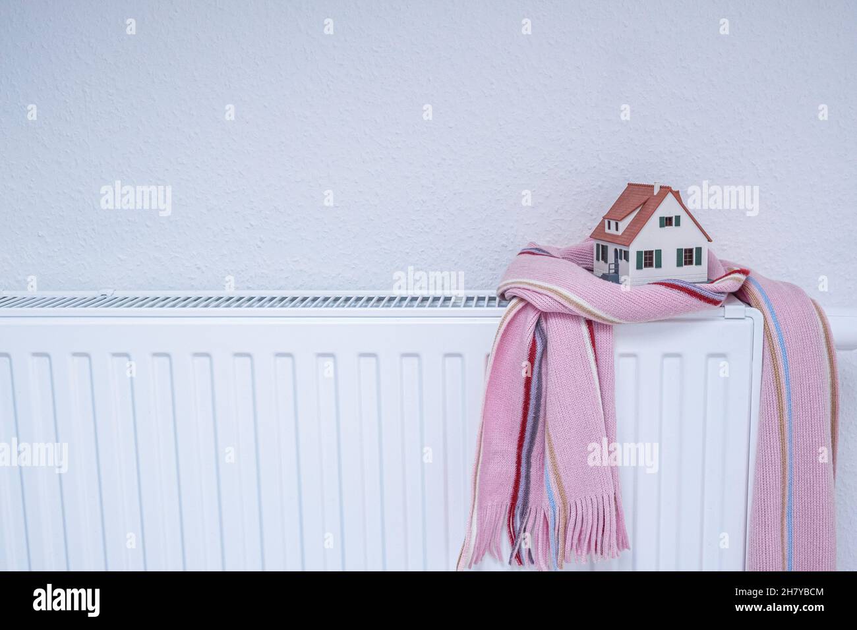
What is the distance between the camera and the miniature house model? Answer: 1079 mm
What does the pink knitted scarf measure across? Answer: 216 mm
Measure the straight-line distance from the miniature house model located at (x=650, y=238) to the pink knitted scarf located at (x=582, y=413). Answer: 157 mm
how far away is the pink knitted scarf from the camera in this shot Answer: 1060 mm
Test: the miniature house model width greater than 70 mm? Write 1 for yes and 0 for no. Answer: 1
